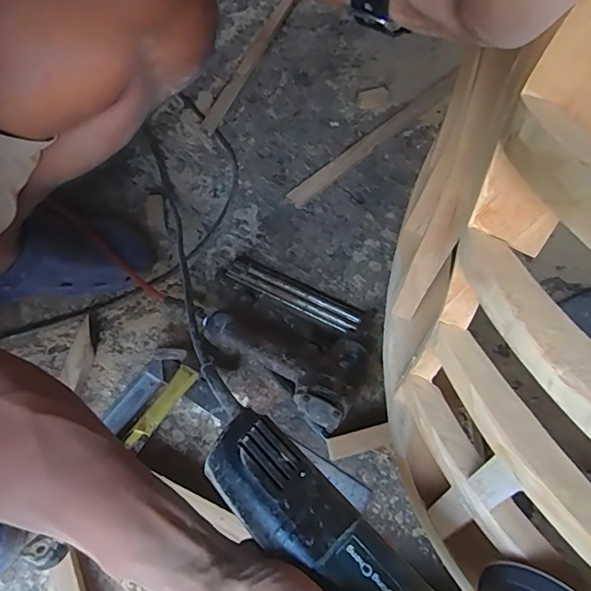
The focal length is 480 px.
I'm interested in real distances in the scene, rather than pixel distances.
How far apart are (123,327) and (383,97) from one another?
1.979 ft

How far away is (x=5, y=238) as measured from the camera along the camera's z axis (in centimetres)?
53.9

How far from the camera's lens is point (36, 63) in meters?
0.32

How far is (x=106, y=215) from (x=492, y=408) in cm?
57.4

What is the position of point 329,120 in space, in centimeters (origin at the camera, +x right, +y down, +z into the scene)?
(5.9, -30.4, 83.4)

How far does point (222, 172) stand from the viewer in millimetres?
756

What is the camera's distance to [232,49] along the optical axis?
3.018ft

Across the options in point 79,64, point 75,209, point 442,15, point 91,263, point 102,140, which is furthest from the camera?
point 75,209

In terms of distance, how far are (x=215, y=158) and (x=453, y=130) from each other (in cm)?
47.2

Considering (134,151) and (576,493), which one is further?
(134,151)

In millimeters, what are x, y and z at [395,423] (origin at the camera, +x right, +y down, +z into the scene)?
(86, 111, 414)

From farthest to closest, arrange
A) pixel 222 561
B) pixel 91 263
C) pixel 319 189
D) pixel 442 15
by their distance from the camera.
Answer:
pixel 319 189, pixel 91 263, pixel 222 561, pixel 442 15

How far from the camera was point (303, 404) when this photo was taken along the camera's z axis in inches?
20.87

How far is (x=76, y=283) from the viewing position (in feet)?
1.98

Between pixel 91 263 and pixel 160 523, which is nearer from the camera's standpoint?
pixel 160 523

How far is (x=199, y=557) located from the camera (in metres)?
0.29

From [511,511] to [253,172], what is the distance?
0.59 metres

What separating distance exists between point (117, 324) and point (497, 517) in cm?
47.7

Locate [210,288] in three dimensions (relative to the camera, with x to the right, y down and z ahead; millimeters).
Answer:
(-113, -9, 638)

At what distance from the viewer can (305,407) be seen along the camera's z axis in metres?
0.53

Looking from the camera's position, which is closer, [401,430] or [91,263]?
[401,430]

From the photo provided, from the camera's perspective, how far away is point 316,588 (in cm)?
27.2

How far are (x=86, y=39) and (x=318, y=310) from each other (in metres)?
0.39
